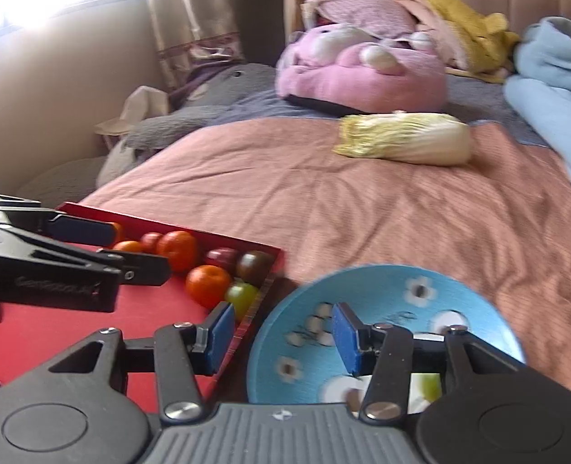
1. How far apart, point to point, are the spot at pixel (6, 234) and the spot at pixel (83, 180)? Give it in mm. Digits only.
1088
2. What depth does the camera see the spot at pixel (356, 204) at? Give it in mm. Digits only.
406
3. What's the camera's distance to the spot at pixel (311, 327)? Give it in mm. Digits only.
270
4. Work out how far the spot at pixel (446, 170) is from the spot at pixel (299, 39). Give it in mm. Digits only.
507
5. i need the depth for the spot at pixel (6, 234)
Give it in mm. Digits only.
118
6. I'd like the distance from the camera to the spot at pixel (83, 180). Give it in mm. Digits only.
1023
